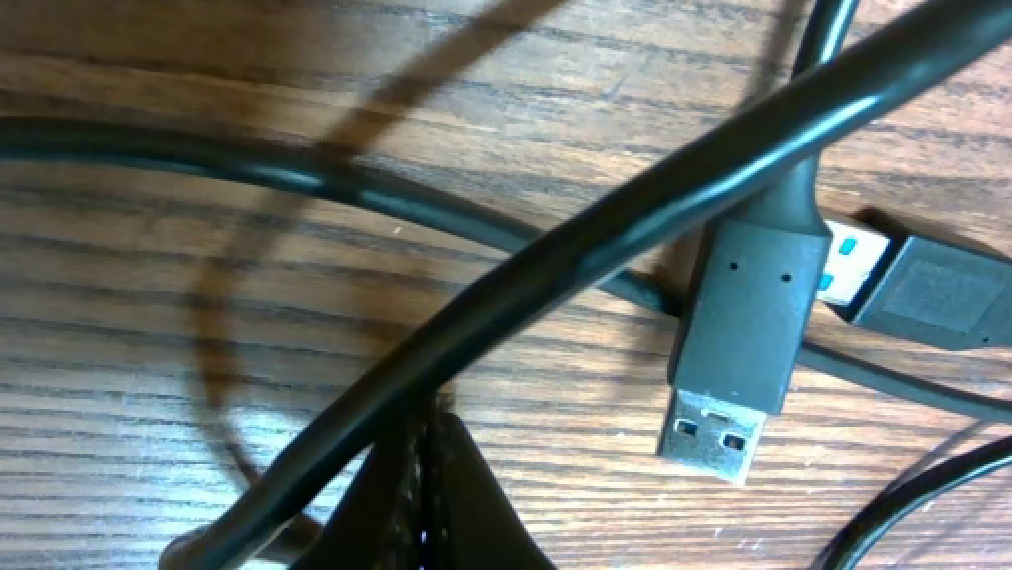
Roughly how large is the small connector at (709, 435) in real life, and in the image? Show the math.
Actual span ≈ 1.2 cm
Opposite edges: (665, 423), (755, 449)
Span in pixels = √((755 − 665)² + (449 − 423)²) = 94 px
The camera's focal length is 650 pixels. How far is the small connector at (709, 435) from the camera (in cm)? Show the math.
Distance from the camera = focal length × actual span / span in pixels = 650 × 1.2 / 94 = 8.3 cm
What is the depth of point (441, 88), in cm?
7.1
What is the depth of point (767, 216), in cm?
7.8
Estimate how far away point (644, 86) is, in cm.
7.7
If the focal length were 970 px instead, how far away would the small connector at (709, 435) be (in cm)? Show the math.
Distance from the camera = focal length × actual span / span in pixels = 970 × 1.2 / 94 = 12.4 cm
